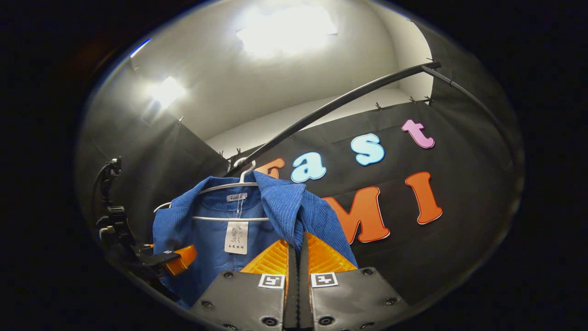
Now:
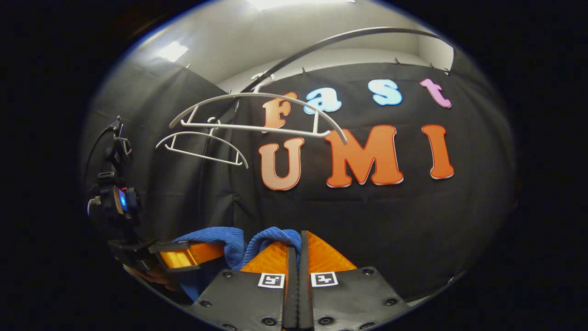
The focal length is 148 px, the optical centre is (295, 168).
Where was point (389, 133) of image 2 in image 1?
[373, 194]
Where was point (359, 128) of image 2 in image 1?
[343, 194]
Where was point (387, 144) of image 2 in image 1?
[372, 205]
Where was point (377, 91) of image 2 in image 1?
[360, 150]
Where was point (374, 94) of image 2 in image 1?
[356, 154]
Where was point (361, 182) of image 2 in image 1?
[348, 242]
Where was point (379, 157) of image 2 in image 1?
[364, 219]
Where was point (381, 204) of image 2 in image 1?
[370, 260]
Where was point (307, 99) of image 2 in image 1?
[293, 166]
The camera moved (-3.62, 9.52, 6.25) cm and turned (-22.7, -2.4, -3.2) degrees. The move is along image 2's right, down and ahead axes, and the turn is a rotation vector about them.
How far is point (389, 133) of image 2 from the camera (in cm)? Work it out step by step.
Same point in image 1: (373, 194)
Lens distortion: too large to triangulate
Estimated depth: about 59.8 cm
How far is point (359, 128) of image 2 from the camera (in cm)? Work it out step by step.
Same point in image 1: (343, 194)
Lens distortion: too large to triangulate
Estimated depth: about 67.9 cm
